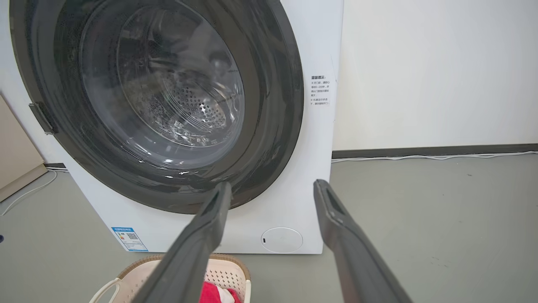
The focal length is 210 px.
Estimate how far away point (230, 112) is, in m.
0.420
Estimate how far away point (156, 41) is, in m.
0.368
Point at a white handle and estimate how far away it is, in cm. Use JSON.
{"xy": [112, 283], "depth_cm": 44.5}
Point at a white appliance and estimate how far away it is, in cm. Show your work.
Pixel: (114, 56)
Opposite edges: (42, 126), (332, 126)
Apparent size = 332 - 42 = 290 px
Real size ≈ 57.3 cm
Distance from the camera = focal length × real size / apparent size = 210 × 57.3 / 290 = 41.5 cm
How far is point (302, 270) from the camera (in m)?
0.599
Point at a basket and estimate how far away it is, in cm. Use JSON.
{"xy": [227, 272], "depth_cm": 49.8}
